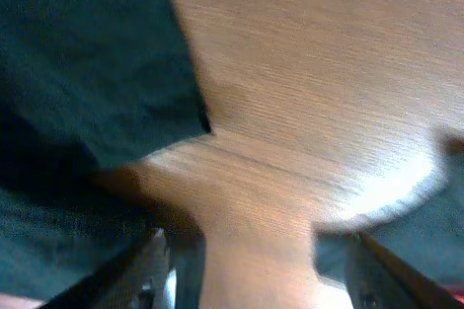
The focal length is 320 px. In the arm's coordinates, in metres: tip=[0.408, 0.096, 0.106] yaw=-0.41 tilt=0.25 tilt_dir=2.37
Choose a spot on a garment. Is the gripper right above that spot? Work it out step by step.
Garment: pixel (71, 91)
Going straight down, the gripper lands at: (300, 123)
Error right in the picture ≈ -0.173 m
Error up in the picture ≈ 0.011 m
Picture right, in the arm's axes = (cos(yaw), sin(yaw)) = (cos(-0.41), sin(-0.41)) = (0.917, -0.399)
Picture up, in the arm's axes = (-sin(yaw), cos(yaw)) = (0.399, 0.917)
Move = error right · picture right + error up · picture up = -0.173 · (0.917, -0.399) + 0.011 · (0.399, 0.917) = (-0.154, 0.079) m
New position = tip + move = (0.408, 0.096) + (-0.154, 0.079) = (0.254, 0.175) m
Distance to move = √((-0.154)² + 0.079²) = 0.173 m
Lined up (within 0.02 m)? 0.173 ≥ 0.02, so no
